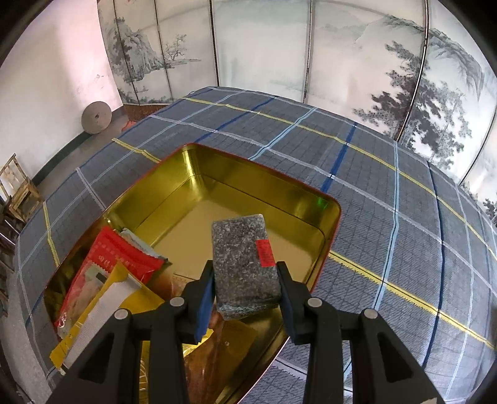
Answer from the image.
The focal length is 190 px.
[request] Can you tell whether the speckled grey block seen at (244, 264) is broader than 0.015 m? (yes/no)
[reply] yes
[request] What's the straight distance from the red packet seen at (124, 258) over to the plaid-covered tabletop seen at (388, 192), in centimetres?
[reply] 31.4 cm
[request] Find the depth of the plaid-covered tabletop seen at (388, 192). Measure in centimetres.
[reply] 21.5 cm
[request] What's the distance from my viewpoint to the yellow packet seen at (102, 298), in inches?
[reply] 3.0 in
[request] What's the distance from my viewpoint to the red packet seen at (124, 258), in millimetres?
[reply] 113 mm
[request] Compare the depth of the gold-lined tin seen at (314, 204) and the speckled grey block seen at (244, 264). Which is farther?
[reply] the gold-lined tin
